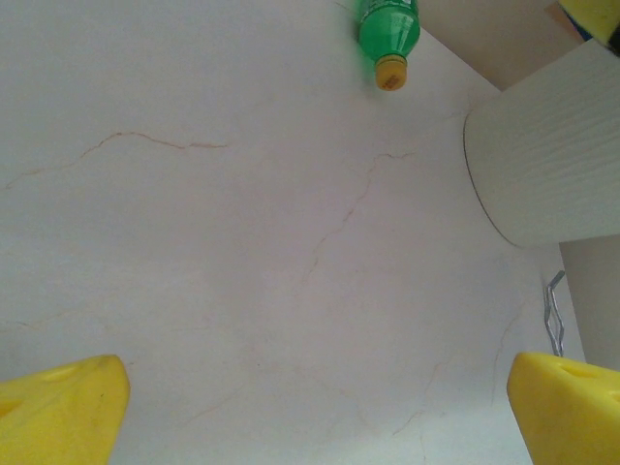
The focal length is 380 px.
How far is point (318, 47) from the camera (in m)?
0.358
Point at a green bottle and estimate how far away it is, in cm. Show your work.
Location: (390, 21)
Endpoints: (360, 45), (414, 45)
Span in pixels = 414 - 360 = 54 px
True span ≈ 5.3 cm
Depth = focal length × true span / span in pixels = 380 × 5.3 / 54 = 37.3 cm
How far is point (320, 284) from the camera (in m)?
0.287
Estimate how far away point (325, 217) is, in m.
0.309
